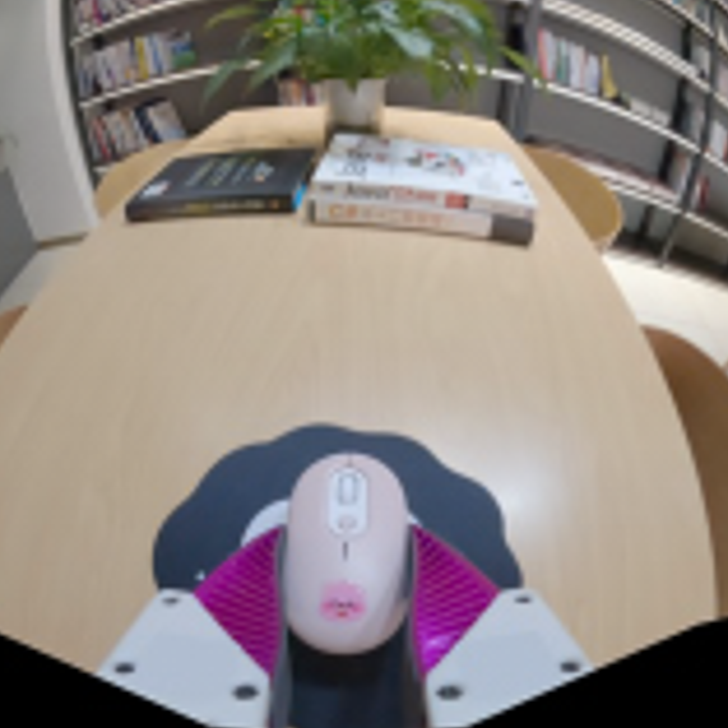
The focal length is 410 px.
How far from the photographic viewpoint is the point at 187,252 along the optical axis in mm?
419

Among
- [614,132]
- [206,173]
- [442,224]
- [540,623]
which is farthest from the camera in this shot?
[614,132]

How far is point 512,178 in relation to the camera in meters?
0.472

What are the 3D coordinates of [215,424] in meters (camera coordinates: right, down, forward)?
(-0.106, 0.043, 0.275)

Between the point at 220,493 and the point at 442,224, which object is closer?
the point at 220,493

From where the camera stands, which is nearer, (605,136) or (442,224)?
(442,224)

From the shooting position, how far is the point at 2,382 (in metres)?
0.287

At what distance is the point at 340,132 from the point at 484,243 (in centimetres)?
33.2

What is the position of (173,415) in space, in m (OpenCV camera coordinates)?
(-0.141, 0.038, 0.278)

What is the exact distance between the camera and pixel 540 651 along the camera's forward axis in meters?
0.069

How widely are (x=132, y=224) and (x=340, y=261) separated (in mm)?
316

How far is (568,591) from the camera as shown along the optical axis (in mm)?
200

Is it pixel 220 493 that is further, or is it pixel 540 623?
pixel 220 493

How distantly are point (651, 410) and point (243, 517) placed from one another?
0.344 m

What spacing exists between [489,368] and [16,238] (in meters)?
2.781

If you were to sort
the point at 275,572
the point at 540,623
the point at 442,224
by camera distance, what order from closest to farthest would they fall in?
the point at 540,623, the point at 275,572, the point at 442,224

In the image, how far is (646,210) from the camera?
1.989 meters

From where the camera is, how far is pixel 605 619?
0.603ft

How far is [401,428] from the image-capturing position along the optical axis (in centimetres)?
28.0

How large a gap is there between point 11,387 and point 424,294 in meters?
0.423

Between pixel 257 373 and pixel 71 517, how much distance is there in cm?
18.3

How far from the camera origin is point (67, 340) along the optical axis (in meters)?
0.326

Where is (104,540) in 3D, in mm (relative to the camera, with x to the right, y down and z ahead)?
(-170, 116, 208)
